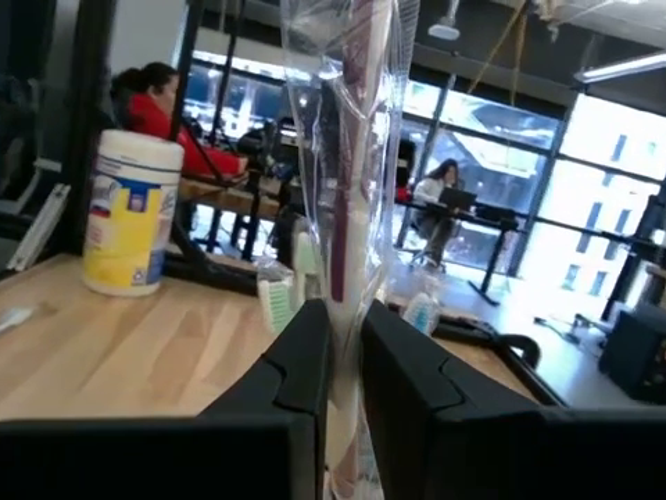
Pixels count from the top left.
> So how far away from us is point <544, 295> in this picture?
About 482 cm.
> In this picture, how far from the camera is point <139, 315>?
About 55 cm.
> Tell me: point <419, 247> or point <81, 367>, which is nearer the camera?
Point <81, 367>.
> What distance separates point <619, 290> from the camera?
About 410 cm.
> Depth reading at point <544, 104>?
About 460 cm.
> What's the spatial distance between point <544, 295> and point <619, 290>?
About 80 cm.
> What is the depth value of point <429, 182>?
About 418 cm.
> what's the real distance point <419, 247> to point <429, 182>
About 64 cm.
